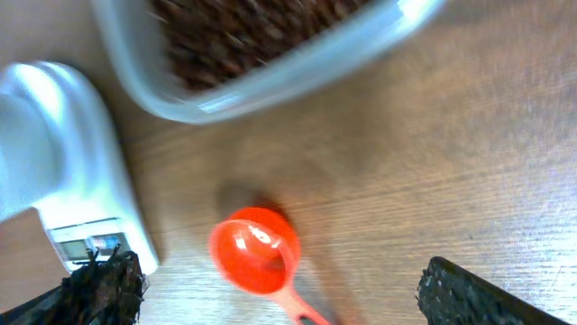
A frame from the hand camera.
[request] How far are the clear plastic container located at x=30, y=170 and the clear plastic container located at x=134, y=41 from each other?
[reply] 16.9 centimetres
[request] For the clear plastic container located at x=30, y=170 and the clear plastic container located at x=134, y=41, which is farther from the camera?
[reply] the clear plastic container located at x=30, y=170
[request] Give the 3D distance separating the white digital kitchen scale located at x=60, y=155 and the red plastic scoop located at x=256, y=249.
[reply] 19.8 centimetres
